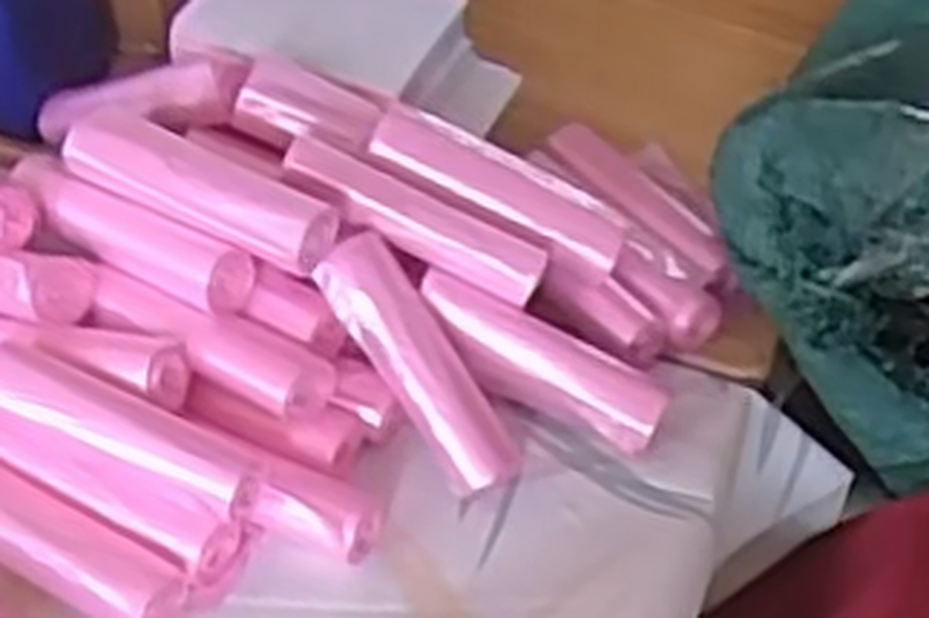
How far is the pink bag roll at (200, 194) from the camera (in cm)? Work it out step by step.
Endpoints: (69, 126), (332, 248)
Actual span ≈ 11.8 cm
Span in pixels = √((332 − 69)² + (248 − 126)²) = 290 px
Focal length ≈ 1610 px
Depth = focal length × actual span / span in pixels = 1610 × 11.8 / 290 = 65.5 cm
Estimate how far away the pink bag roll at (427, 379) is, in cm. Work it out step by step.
Endpoints: (336, 244), (499, 483)
Actual span ≈ 12.0 cm
Span in pixels = √((499 − 336)² + (483 − 244)²) = 289 px
Depth = focal length × actual span / span in pixels = 1610 × 12.0 / 289 = 66.9 cm
